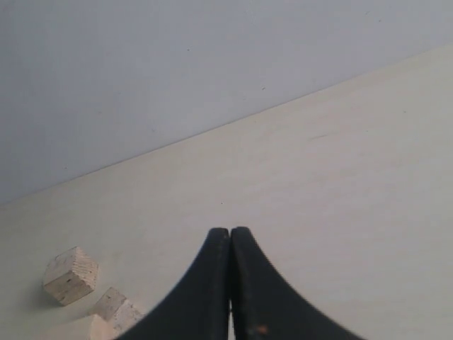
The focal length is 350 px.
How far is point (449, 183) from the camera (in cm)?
36.8
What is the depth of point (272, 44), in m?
0.585
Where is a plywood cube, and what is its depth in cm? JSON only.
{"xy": [92, 327], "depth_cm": 34.5}
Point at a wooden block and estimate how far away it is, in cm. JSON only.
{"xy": [71, 273], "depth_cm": 46.8}
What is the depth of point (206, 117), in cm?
68.8
